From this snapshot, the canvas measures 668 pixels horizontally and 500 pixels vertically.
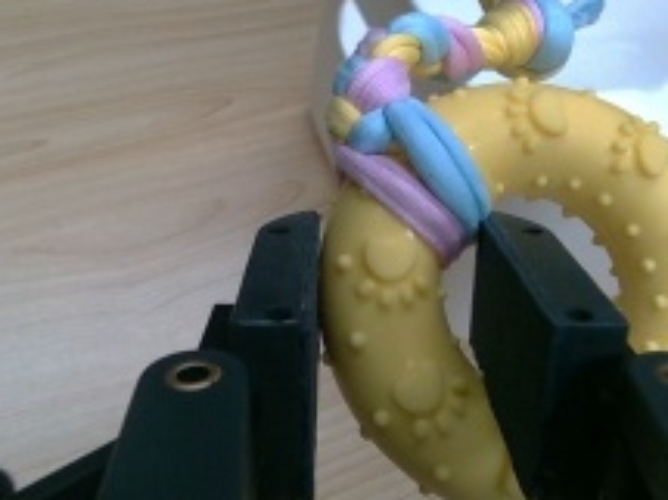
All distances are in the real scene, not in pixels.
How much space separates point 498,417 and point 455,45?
65 millimetres

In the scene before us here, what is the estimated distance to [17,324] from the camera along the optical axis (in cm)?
28.9

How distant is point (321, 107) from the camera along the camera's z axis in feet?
1.079

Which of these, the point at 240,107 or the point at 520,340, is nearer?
the point at 520,340

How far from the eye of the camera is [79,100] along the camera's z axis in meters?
0.351

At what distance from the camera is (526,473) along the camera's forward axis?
3.24 inches

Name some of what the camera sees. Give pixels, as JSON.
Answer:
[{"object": "yellow ring toy", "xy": [393, 336]}]

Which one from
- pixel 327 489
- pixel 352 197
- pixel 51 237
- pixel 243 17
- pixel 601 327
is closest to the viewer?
pixel 601 327

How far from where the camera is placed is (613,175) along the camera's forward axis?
10.1 cm

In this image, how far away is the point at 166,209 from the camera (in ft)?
1.076

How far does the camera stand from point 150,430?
0.206 feet

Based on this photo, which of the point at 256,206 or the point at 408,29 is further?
the point at 256,206

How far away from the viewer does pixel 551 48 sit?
0.138 metres

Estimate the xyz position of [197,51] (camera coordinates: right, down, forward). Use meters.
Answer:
(-0.078, -0.113, 0.380)

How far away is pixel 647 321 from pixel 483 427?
30 mm

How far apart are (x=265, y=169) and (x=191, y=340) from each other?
10.0 cm

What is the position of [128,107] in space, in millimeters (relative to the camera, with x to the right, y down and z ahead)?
(-108, -76, 354)

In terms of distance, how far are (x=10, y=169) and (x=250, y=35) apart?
15.4 cm
